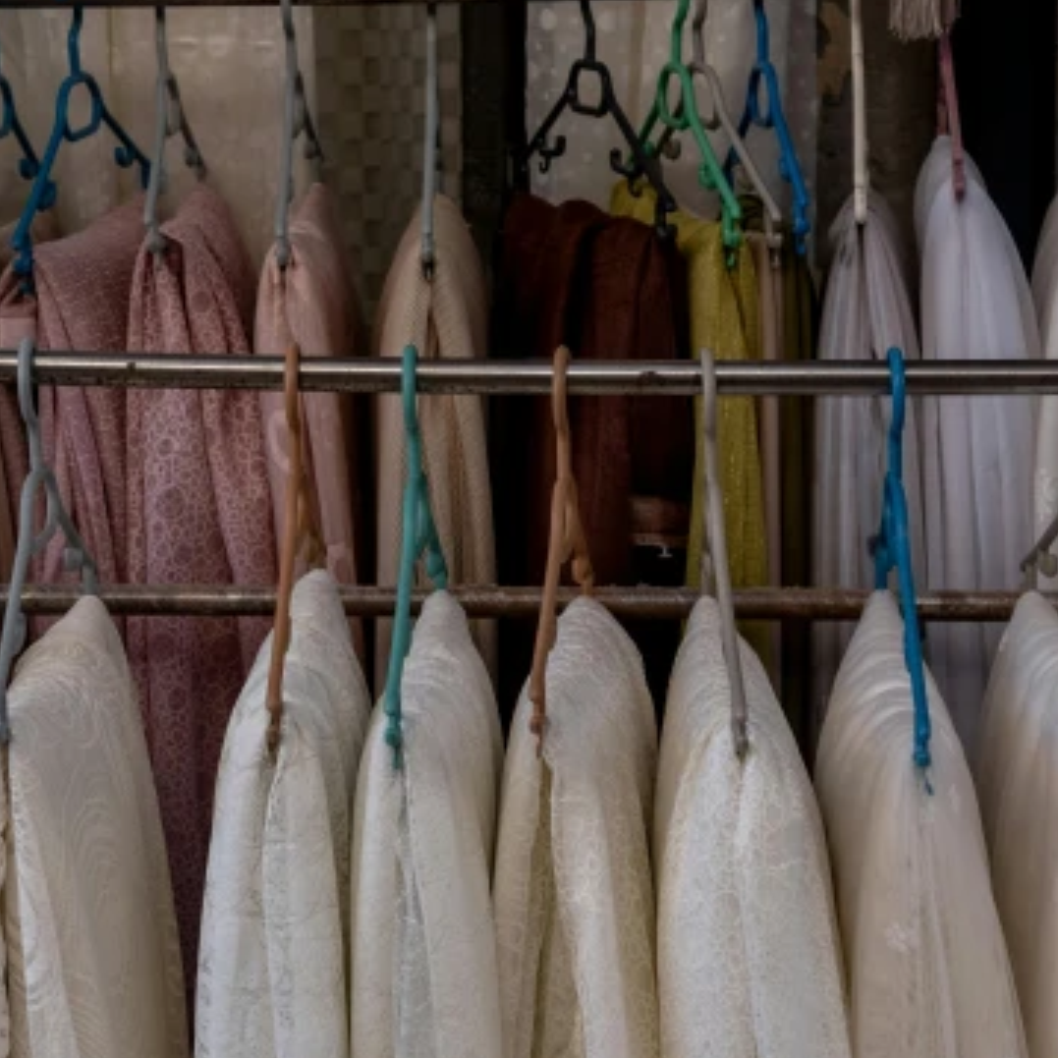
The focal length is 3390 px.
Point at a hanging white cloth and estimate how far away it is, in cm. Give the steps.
Position in the image: (974, 425)
Endpoints: (944, 137), (974, 750)
Size in the image = √((974 - 944)² + (750 - 137)²) = 614 px
Actual size ≈ 39.2 cm
Distance = focal length × actual size / size in the image = 3390 × 39.2 / 614 = 216.4 cm
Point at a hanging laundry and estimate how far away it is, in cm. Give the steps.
Position in the image: (193, 526)
Endpoints: (193, 985), (198, 184)
Size in the image = √((198 - 193)² + (985 - 184)²) = 801 px
Actual size ≈ 51.4 cm
Distance = focal length × actual size / size in the image = 3390 × 51.4 / 801 = 217.5 cm
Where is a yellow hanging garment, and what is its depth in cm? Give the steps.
Position in the image: (735, 417)
Endpoints: (694, 216), (750, 584)
Size in the image = √((750 - 694)² + (584 - 216)²) = 372 px
Actual size ≈ 23.8 cm
Distance = focal length × actual size / size in the image = 3390 × 23.8 / 372 = 216.9 cm
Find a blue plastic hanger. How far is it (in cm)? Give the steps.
Position in the image: (903, 558)
Endpoints: (894, 346), (926, 779)
Size in the image = √((926 - 894)² + (779 - 346)²) = 434 px
Actual size ≈ 23.7 cm
Distance = focal length × actual size / size in the image = 3390 × 23.7 / 434 = 185.1 cm
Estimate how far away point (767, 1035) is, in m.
1.743
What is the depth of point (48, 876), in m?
1.778
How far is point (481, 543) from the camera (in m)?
2.188
